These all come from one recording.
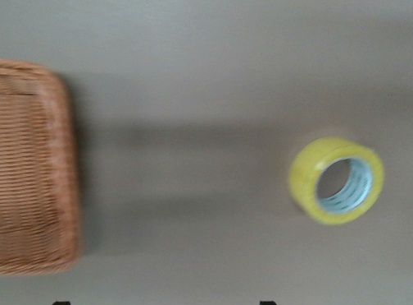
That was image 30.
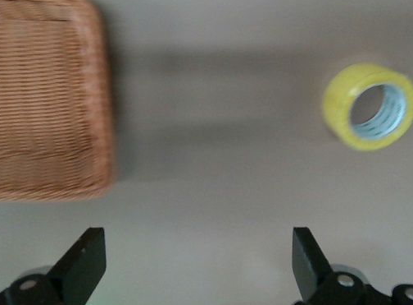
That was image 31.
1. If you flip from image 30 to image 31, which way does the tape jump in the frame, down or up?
Up.
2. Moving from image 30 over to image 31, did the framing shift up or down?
Down.
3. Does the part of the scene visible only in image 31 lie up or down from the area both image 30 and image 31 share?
Down.
